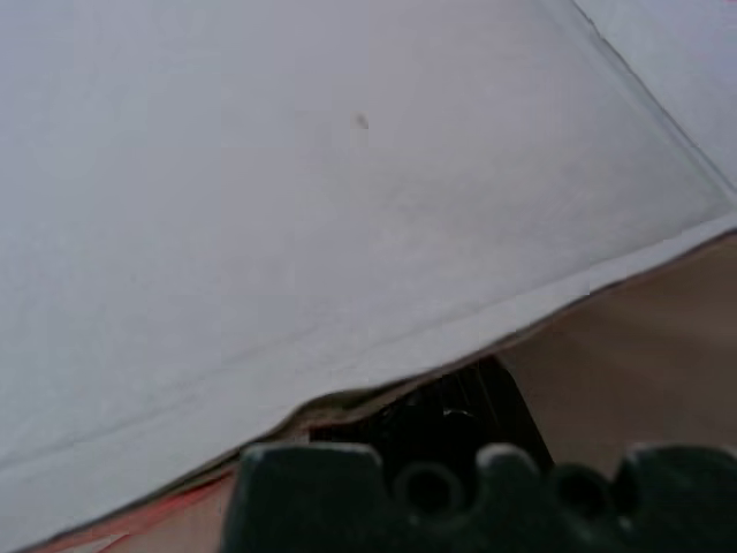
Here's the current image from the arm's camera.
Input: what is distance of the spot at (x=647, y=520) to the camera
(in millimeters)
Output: Around 52 millimeters.
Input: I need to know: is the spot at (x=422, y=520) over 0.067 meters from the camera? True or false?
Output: False.
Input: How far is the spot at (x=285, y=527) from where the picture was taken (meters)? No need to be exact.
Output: The depth is 0.05 meters.
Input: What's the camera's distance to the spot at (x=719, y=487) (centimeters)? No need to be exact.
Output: Depth: 5 centimeters.
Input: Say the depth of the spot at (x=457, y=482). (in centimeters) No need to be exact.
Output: That's 6 centimeters.
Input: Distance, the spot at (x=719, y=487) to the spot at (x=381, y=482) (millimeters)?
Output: 41 millimeters
